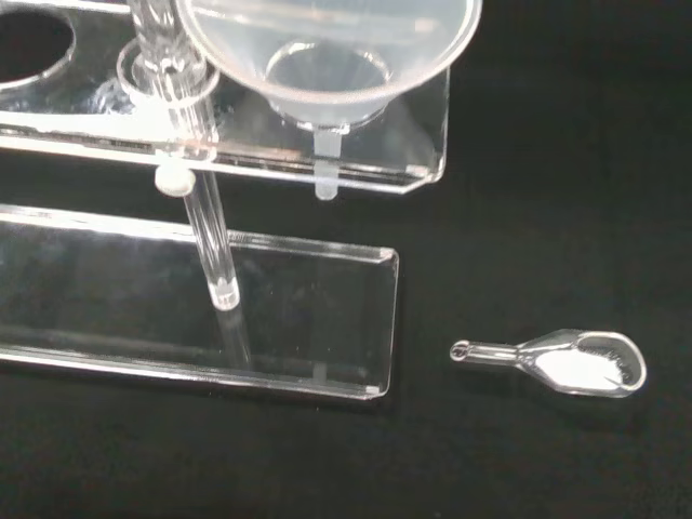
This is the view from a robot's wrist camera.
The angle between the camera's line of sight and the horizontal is 59 deg.
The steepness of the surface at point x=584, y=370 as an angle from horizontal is 12 deg.
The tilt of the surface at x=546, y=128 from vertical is 90 deg.
